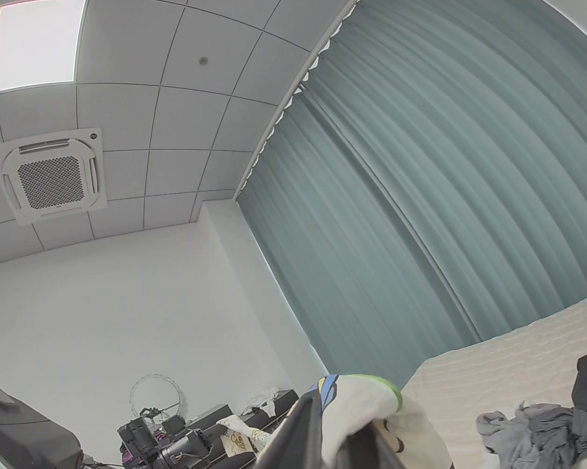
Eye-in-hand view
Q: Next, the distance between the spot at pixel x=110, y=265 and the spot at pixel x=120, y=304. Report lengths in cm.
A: Approximately 47.2 cm.
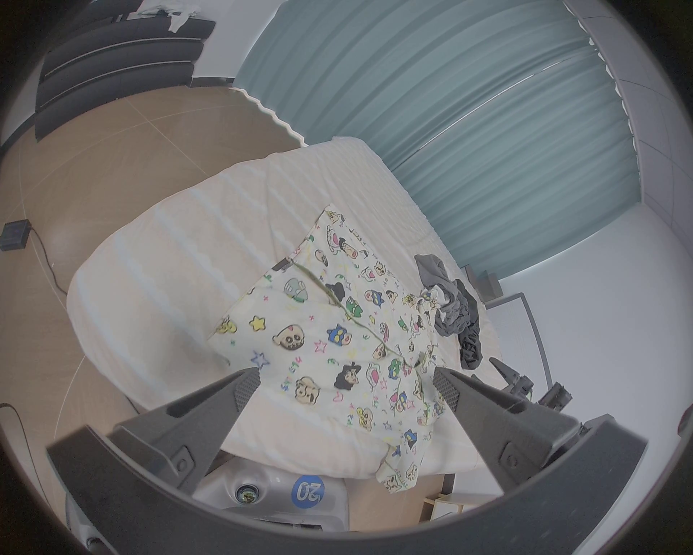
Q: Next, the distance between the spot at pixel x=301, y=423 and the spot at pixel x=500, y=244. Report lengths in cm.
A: Approximately 212.2 cm.
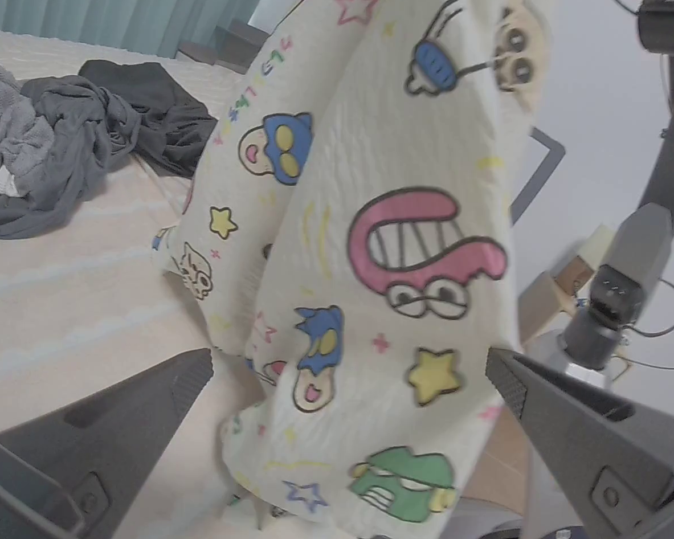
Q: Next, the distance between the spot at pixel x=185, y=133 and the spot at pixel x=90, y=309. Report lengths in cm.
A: Approximately 28.7 cm.
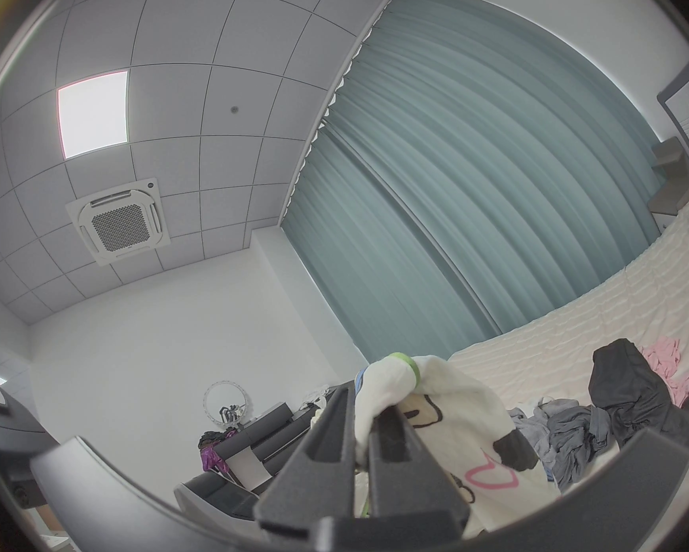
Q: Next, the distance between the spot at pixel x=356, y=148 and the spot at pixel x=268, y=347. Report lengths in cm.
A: Approximately 241.9 cm.
